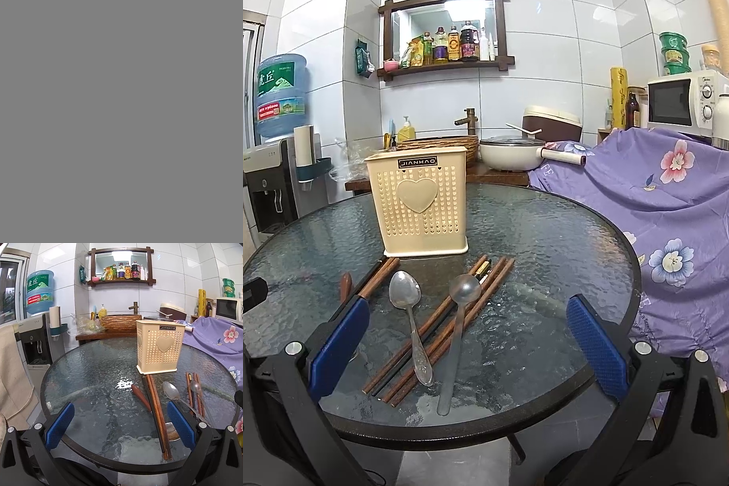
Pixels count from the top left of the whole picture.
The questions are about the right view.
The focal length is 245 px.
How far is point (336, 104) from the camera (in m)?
0.91
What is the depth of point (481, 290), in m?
0.27
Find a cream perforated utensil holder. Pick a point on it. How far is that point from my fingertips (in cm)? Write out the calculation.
Where the fingertips would meet: pixel (468, 293), depth ≈ 12.9 cm
Cream perforated utensil holder: pixel (421, 204), depth ≈ 34.3 cm
Forward = object depth − fingertip depth = 34.3 − 12.9 = 21.4 cm
Right of the fingertips ≈ -6.5 cm
Down from the fingertips ≈ -6.7 cm
Total distance = √(forward² + right² + down²) = √(21.4² + (-6.5)² + (-6.7)²) = 23.3 cm
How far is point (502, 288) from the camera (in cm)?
29.0
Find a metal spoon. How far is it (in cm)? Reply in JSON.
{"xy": [409, 311], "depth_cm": 24.9}
